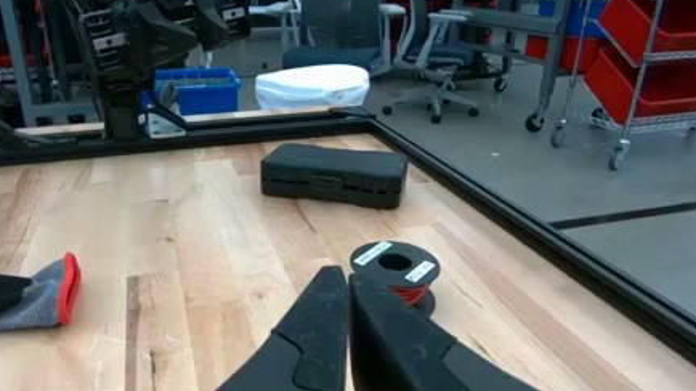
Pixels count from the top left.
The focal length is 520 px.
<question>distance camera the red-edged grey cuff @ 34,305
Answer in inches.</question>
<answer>The camera is 14.8 in from the red-edged grey cuff @ 34,305.</answer>
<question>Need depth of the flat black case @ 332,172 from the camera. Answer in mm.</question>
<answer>Roughly 561 mm from the viewpoint.</answer>
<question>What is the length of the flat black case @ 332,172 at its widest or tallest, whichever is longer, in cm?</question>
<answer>I'd guess 16.1 cm.</answer>
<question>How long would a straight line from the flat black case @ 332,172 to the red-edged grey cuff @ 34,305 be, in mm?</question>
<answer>About 314 mm apart.</answer>
